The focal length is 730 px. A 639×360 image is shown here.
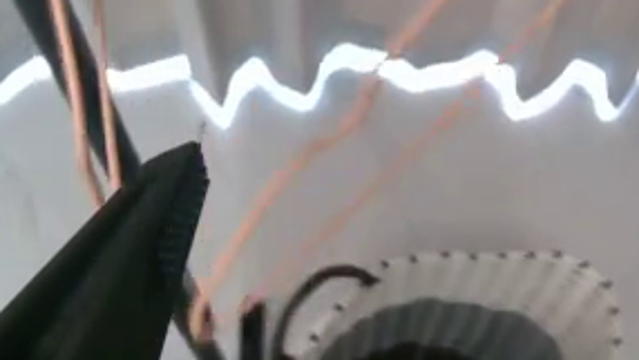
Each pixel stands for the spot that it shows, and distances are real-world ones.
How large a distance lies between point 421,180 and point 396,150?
0.074m

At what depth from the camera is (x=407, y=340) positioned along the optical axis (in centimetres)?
101.7

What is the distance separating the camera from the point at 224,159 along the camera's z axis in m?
1.344

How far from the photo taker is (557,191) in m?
1.318

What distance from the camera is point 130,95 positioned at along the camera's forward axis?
1.400 m

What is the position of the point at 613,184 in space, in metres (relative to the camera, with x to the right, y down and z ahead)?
(0.565, 0.009, 1.320)

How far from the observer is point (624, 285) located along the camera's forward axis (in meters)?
1.235

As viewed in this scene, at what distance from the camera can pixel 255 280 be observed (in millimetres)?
1245

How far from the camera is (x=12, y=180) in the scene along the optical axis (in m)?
1.323

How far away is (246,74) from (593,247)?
0.728 m

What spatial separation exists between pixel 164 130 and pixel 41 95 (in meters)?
0.236

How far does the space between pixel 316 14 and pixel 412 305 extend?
0.569 meters

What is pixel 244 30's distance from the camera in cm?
131.6

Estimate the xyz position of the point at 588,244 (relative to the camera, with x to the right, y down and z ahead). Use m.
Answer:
(0.497, 0.120, 1.272)

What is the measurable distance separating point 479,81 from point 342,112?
0.928ft

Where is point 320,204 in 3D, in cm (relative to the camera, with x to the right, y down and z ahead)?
(0.6, 4.5, 130.7)

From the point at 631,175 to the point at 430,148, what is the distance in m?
0.396

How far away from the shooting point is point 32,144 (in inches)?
53.26
